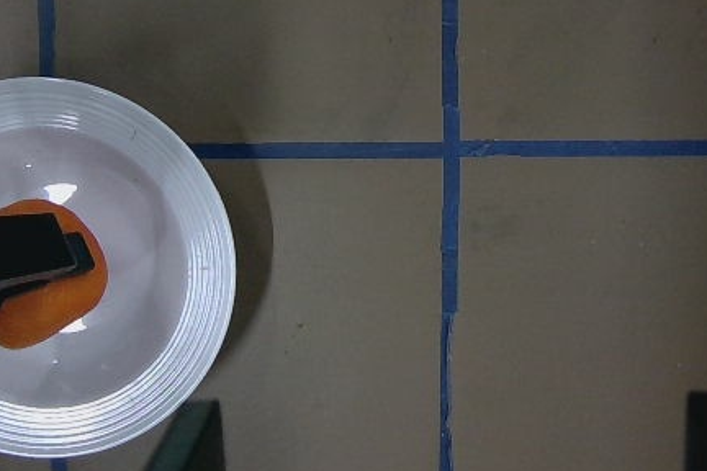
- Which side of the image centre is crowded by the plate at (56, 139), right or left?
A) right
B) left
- B)
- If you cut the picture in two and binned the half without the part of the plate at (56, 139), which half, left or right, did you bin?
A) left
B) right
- B)
